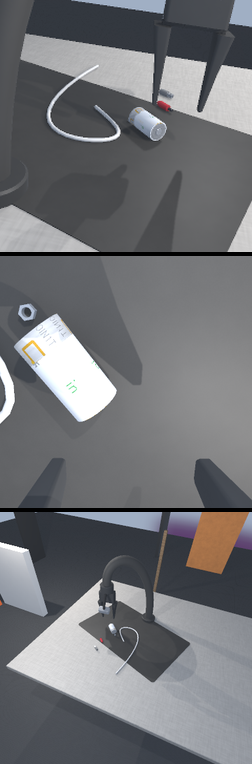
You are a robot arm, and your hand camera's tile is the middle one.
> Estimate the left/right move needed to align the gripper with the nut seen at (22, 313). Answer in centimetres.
6.7 to the left
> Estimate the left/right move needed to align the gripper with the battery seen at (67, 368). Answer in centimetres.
3.5 to the left
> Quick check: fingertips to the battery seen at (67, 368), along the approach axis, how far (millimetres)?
35
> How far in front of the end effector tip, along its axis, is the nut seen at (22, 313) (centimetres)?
6.4
